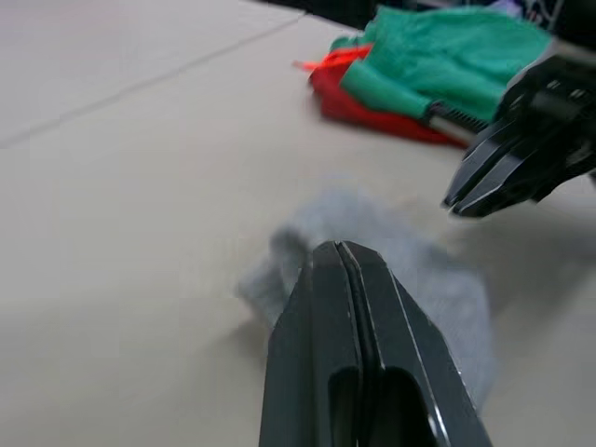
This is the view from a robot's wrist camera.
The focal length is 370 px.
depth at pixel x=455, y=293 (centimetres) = 13
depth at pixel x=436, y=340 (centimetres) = 6
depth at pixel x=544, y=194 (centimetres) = 17
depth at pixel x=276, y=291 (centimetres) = 12
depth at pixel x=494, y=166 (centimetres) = 15
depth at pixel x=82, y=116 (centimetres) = 25
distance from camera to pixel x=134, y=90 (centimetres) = 29
